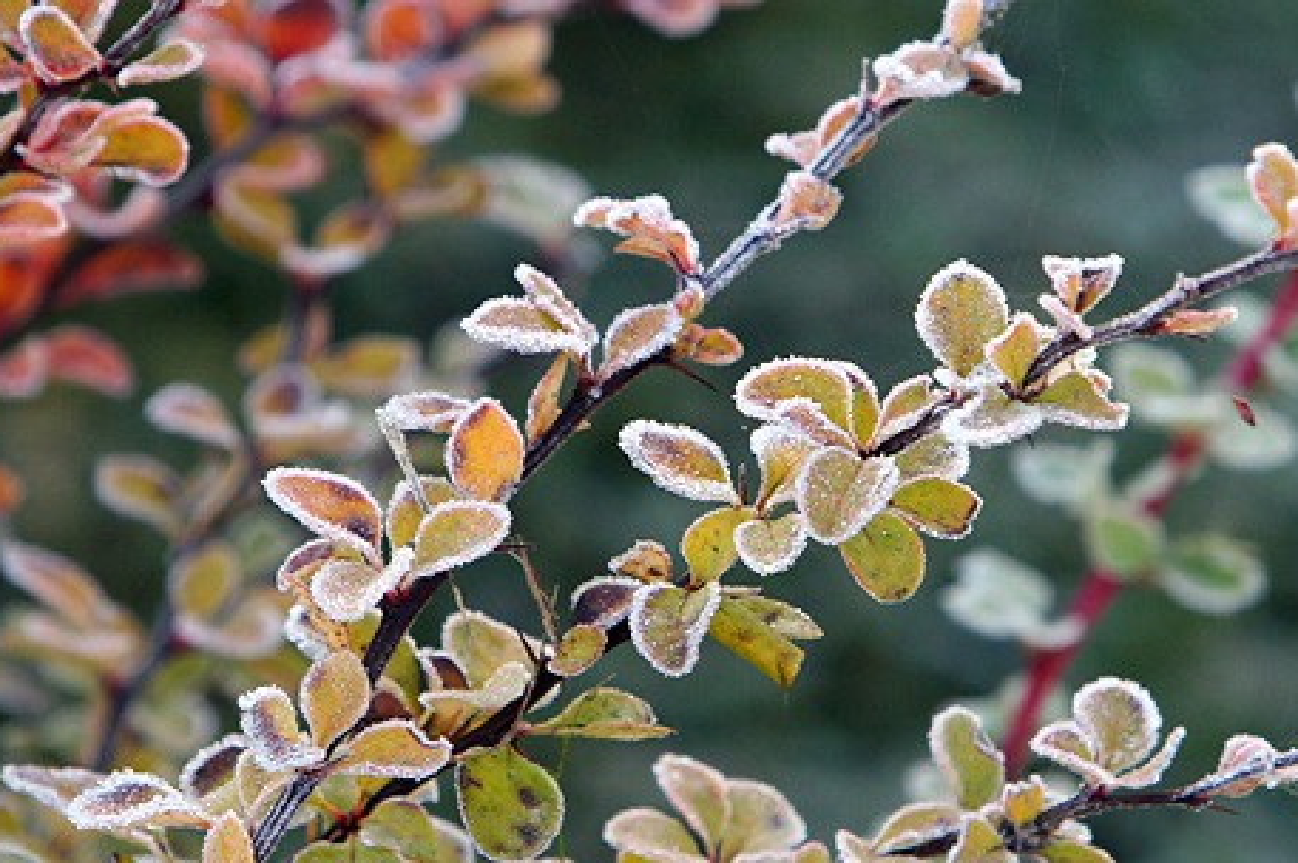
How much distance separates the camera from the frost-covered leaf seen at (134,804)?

around 35.0 centimetres

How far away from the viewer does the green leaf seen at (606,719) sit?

around 36.4 centimetres

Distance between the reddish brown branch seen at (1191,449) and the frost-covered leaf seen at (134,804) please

around 26.2 centimetres

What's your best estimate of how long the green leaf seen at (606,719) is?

around 1.7 centimetres

